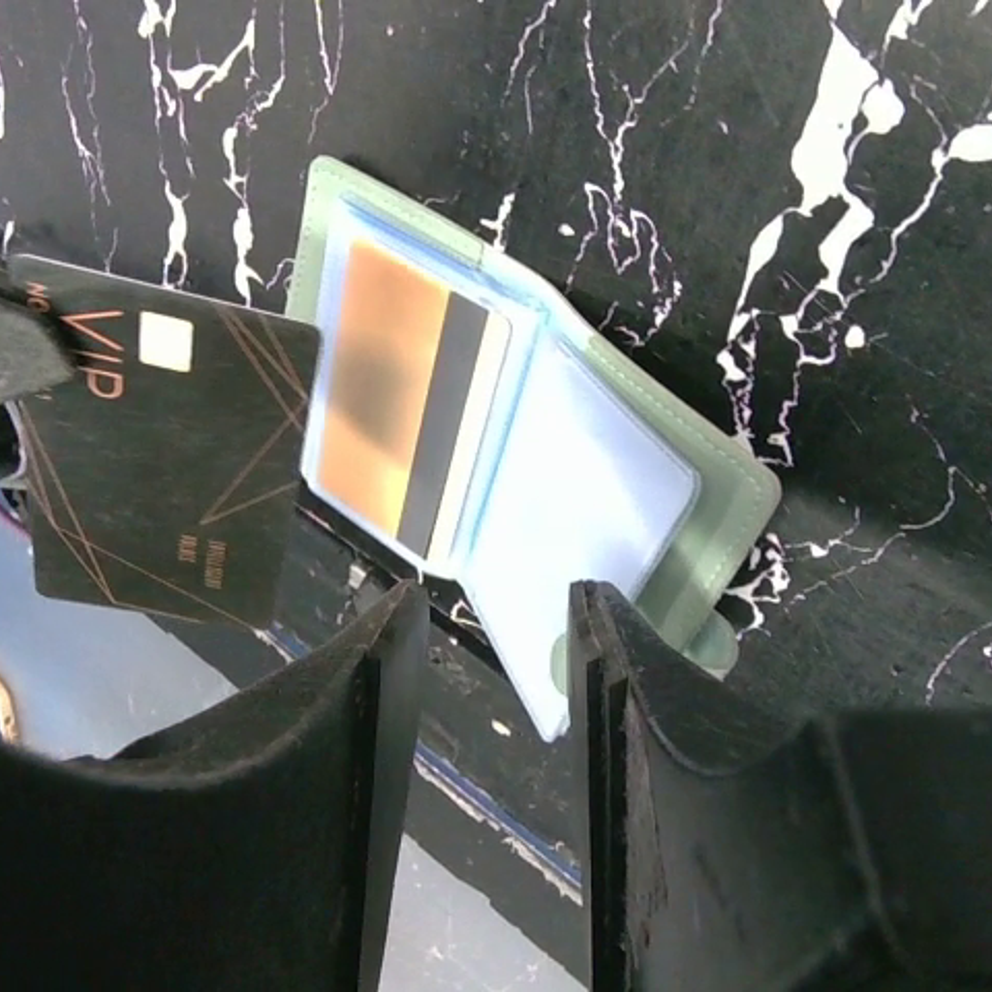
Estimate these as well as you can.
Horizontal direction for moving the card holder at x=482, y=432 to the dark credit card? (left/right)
left

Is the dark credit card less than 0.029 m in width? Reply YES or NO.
NO

